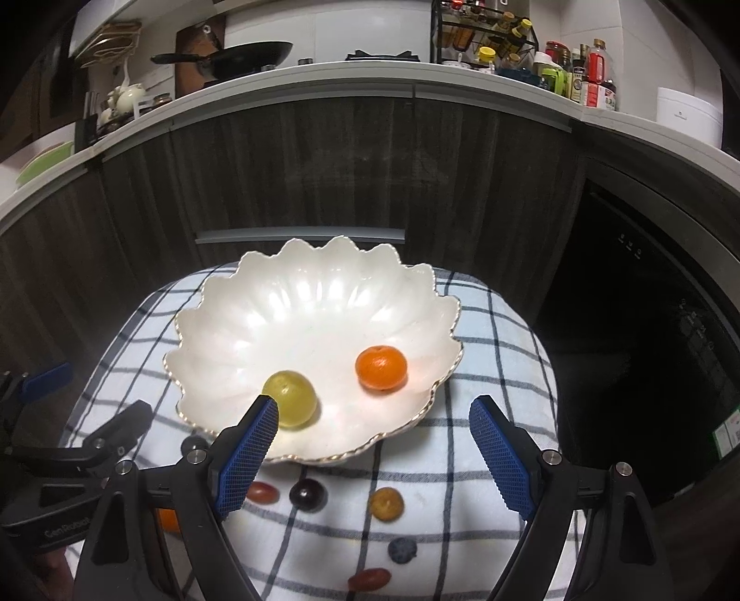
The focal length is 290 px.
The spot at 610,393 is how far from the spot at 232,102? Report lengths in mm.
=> Close to 979mm.
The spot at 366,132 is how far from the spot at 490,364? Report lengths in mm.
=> Close to 494mm.
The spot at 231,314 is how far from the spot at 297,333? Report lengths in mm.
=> Close to 84mm.
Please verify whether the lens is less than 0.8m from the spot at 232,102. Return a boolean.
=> true
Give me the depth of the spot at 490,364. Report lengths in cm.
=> Maybe 29cm.
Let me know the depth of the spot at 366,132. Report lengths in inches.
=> Approximately 19in.
